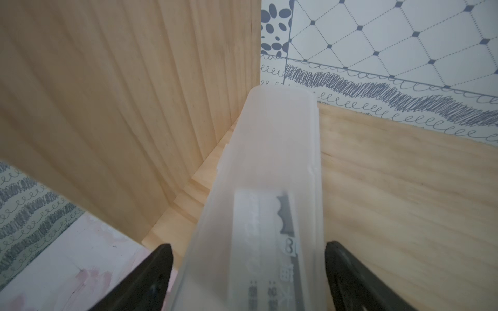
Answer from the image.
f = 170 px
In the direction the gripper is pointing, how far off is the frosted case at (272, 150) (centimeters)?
I'd say 6.3 centimeters.
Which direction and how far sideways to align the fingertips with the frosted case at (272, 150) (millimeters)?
Best guess: 20 millimeters right.
